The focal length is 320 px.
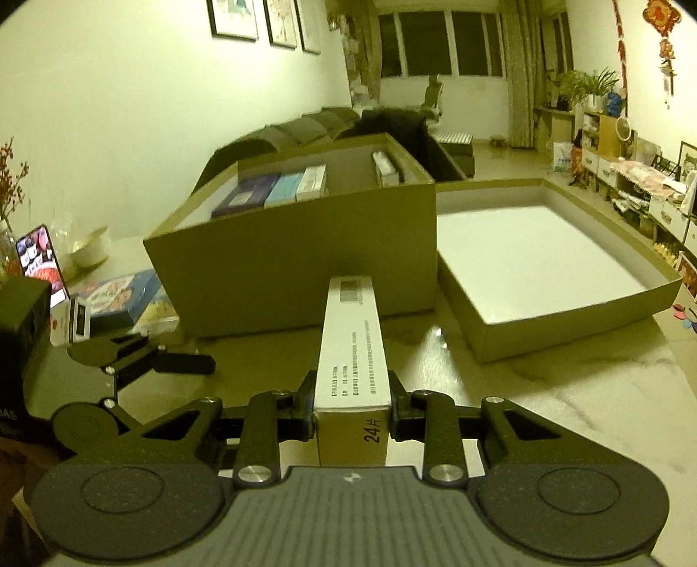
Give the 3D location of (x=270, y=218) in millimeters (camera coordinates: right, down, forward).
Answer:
(-59, -61, 226)

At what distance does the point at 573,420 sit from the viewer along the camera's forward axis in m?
0.171

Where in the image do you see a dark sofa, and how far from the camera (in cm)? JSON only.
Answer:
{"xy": [304, 130], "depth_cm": 190.7}

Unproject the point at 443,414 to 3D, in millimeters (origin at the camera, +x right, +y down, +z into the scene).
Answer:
(25, 30, 82)

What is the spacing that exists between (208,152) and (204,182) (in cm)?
25.0

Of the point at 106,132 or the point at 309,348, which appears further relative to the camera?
the point at 106,132

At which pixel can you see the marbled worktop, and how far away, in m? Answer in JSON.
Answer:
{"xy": [610, 392], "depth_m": 0.178}

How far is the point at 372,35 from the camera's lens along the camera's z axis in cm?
338.0

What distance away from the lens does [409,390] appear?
0.728 ft

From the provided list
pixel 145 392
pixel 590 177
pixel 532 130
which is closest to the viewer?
pixel 145 392

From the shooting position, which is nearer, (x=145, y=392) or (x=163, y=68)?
(x=145, y=392)

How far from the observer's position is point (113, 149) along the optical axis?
0.766m

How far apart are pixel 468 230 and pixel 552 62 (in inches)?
185.77

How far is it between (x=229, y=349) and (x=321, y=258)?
4.89 inches

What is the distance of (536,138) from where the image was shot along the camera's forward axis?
143.25 inches

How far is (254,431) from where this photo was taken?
74 mm

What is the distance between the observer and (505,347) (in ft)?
0.702

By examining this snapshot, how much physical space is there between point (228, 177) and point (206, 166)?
2.945 feet

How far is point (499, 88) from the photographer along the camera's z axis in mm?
3474
